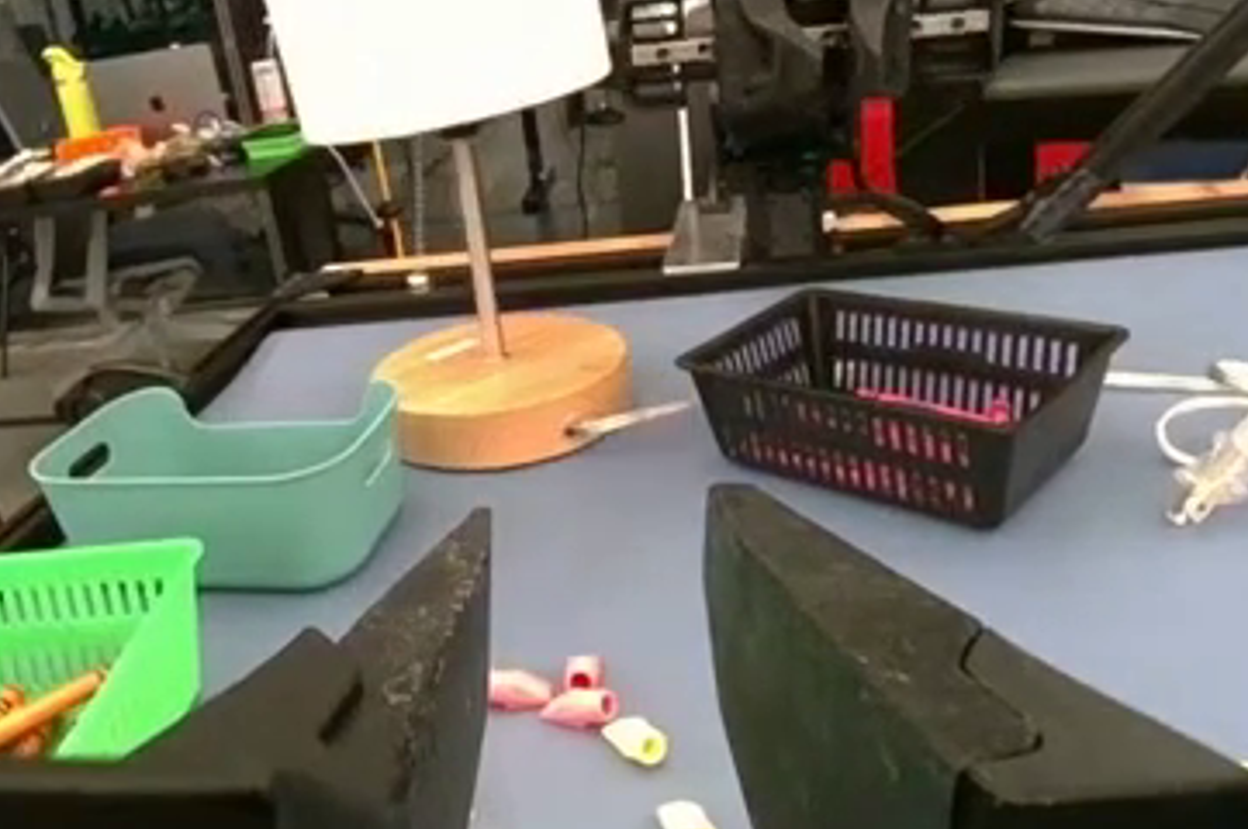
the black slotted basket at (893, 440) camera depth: 44 cm.
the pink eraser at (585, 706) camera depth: 36 cm.
